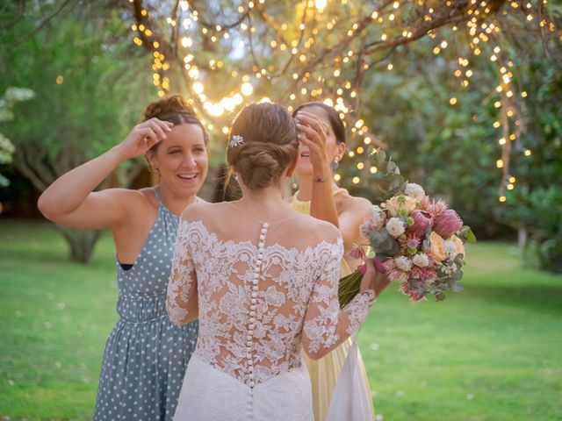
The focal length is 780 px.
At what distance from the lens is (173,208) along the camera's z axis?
322 cm

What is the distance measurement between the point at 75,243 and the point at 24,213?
15.1m

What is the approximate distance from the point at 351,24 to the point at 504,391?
13.0 feet

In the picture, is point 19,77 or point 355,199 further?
point 19,77

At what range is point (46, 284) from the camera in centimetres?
1412

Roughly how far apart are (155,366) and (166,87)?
125 inches

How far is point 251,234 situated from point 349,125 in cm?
297

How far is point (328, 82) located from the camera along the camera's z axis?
616 centimetres

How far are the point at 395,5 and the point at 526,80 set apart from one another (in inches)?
137

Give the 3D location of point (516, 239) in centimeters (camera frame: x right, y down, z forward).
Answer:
(902, 112, 2975)

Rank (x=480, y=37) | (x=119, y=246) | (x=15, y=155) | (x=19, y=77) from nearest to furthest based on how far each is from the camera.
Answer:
(x=119, y=246) < (x=480, y=37) < (x=19, y=77) < (x=15, y=155)

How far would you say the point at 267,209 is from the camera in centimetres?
245

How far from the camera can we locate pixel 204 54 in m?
7.71

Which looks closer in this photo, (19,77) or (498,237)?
(19,77)

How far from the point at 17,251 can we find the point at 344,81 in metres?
16.1

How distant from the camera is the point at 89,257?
17.8 m

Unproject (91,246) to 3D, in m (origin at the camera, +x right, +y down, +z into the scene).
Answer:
(-4.31, 0.81, 17.70)

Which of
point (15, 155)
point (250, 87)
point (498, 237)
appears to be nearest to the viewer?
point (250, 87)

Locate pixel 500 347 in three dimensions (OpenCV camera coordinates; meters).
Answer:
(2.82, 1.77, 10.01)

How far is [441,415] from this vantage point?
6590 millimetres

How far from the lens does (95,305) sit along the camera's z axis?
483 inches

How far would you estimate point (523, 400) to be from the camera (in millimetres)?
7188

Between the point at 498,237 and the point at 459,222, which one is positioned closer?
the point at 459,222
